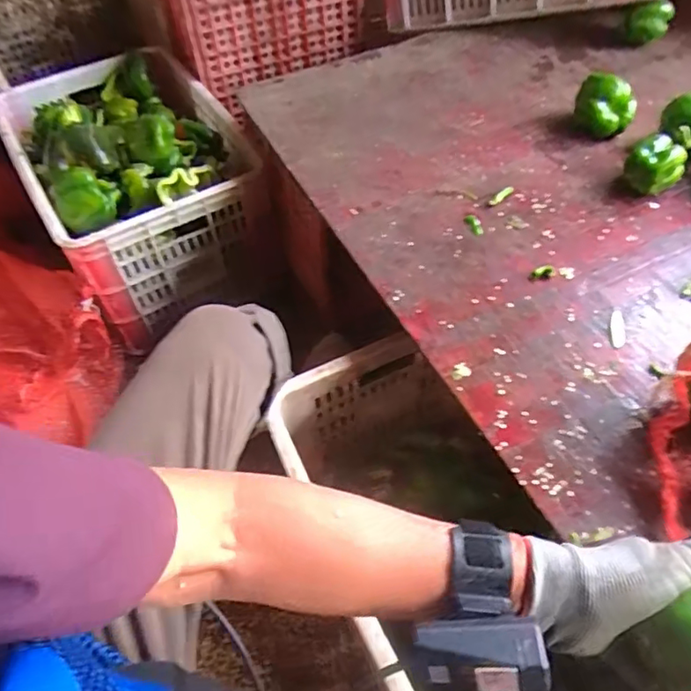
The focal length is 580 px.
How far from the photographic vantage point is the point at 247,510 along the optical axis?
1.128 ft

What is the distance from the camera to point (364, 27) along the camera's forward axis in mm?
1178

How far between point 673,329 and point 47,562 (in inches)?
25.90

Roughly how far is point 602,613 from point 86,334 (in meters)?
0.931

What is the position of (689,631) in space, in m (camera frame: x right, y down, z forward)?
(0.205, 0.171, 0.341)

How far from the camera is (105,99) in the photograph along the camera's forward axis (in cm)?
133.0

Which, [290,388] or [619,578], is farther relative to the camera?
[290,388]

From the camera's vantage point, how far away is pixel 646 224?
29.82 inches

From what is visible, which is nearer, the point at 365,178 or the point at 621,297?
the point at 621,297

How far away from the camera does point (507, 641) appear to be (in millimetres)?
310

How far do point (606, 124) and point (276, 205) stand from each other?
0.521 metres

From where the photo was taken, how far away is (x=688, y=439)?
558mm

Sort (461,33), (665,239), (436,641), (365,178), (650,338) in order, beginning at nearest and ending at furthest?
(436,641)
(650,338)
(665,239)
(365,178)
(461,33)

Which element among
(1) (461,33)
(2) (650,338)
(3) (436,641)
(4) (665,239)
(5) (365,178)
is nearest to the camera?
(3) (436,641)

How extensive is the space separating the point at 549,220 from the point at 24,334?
879 millimetres

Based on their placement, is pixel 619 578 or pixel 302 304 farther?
pixel 302 304

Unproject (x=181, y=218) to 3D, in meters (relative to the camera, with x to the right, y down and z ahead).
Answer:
(-0.270, -0.209, 0.953)

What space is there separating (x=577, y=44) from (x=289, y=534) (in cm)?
104.8

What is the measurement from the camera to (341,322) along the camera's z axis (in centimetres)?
108.8

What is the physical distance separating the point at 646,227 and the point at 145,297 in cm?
80.8

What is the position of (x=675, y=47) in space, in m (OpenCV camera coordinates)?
(0.577, -0.521, 0.997)

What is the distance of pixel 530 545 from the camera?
0.351 metres

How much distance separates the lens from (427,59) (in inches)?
42.72
